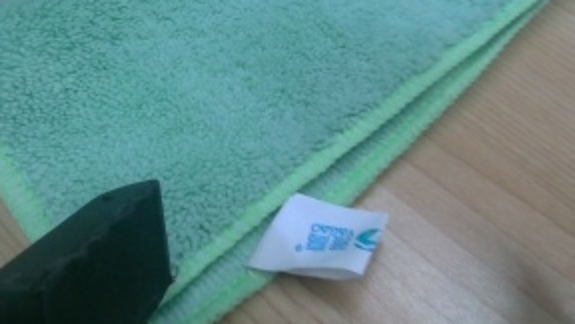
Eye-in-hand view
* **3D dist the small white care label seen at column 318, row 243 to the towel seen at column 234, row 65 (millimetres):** 65
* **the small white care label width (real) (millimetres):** 19
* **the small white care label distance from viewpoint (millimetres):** 107
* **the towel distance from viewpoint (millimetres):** 137
